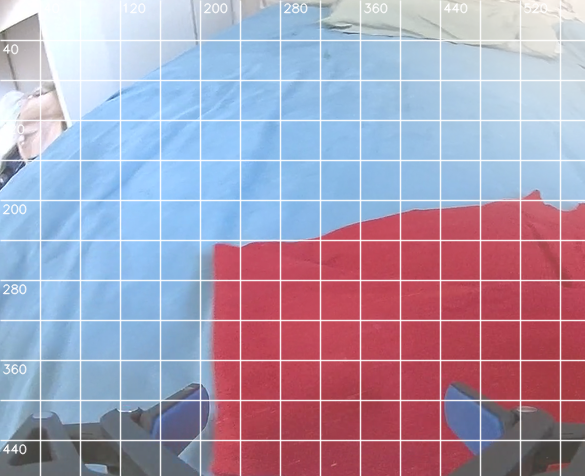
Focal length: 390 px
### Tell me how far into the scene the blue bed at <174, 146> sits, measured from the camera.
41.5 cm

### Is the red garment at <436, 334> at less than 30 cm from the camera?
yep

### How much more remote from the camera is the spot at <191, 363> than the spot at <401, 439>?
5.6 cm

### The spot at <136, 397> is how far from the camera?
19.4 cm

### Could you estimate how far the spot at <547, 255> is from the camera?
26.0 cm

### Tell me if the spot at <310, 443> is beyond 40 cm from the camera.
nope

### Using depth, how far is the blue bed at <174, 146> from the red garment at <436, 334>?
34.1 cm

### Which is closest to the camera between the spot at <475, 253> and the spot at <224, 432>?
the spot at <224, 432>

